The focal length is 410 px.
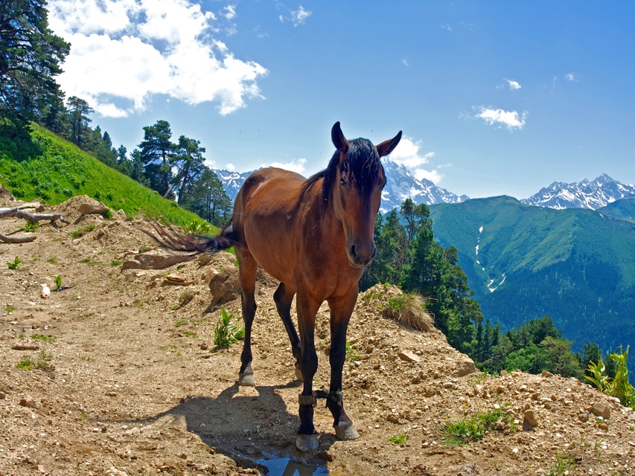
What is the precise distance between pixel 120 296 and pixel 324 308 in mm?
5622

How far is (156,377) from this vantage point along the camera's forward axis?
5949 millimetres

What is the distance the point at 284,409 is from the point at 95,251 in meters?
11.1

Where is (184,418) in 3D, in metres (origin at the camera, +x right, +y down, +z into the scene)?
(-1.51, 2.04, 4.65)

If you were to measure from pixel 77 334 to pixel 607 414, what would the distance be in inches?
317

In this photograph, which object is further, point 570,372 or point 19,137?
point 570,372

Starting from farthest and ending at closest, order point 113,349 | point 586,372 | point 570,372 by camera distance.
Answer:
point 570,372
point 586,372
point 113,349

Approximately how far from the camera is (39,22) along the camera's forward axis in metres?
26.2

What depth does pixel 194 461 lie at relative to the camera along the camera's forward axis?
3.62 m

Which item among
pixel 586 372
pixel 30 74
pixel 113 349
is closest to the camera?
pixel 113 349

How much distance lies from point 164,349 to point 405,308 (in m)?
4.29

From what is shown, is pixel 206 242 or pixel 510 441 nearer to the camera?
pixel 510 441

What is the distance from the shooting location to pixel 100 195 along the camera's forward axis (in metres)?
25.3

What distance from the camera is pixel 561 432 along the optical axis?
3992 mm

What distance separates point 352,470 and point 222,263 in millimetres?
7514

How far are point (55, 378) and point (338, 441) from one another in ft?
11.0

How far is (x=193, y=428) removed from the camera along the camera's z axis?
4.42 metres

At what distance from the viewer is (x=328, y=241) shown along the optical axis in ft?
14.0

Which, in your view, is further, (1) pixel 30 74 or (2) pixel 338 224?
(1) pixel 30 74

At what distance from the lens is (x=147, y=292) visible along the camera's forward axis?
34.4 ft

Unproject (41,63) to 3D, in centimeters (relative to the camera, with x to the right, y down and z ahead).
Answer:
(-1741, -1100, 2576)

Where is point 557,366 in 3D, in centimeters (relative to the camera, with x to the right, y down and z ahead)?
(2547, 1361, 4418)

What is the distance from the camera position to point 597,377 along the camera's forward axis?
20.6ft
